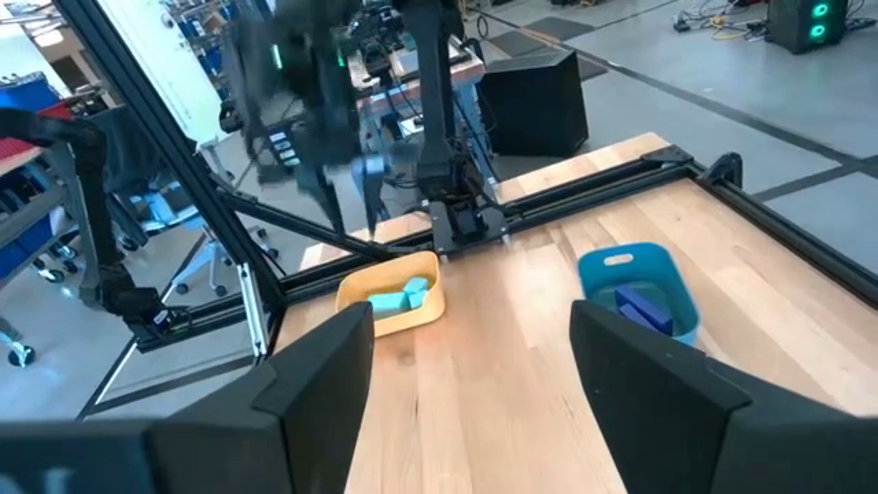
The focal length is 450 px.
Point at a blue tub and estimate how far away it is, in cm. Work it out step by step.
Pixel: (635, 265)
Edge pixels: (586, 255), (694, 304)
Size in the image = sqrt((694 - 586)^2 + (304 - 255)^2) = 119 px
True size ≈ 13.8 cm
Depth = focal length * true size / size in the image = 450 * 13.8 / 119 = 52.2 cm
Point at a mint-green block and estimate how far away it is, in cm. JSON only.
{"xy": [388, 302], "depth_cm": 64.8}
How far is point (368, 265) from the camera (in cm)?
76.9
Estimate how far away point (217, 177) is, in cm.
66.3
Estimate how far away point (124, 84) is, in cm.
57.4
